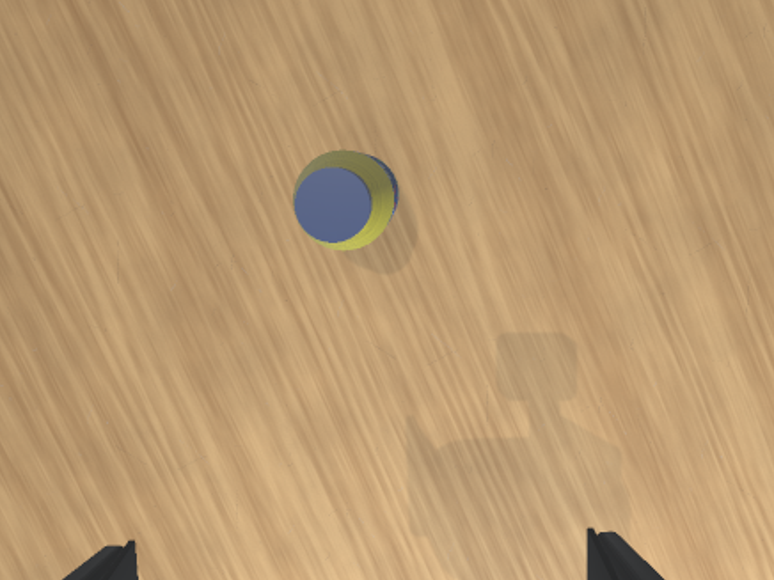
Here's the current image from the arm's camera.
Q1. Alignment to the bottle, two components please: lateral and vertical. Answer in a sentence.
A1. To face the bottle head-on, the hand should translate 0.7 in left and 1.7 in up.

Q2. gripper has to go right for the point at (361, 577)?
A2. no

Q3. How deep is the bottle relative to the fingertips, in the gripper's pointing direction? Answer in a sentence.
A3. Depth-wise, along the approach, the bottle lies in front of the fingers by 7.9 in.

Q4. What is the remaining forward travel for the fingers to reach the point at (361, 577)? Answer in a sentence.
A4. In the gripper's forward direction, the gap from the tips to the point at (361, 577) measures 13.3 in.

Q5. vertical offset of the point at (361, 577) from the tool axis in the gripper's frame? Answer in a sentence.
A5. In the eye-in-hand camera, the up/down gap between the gripper's aim and the point at (361, 577) is 7.8 in down.

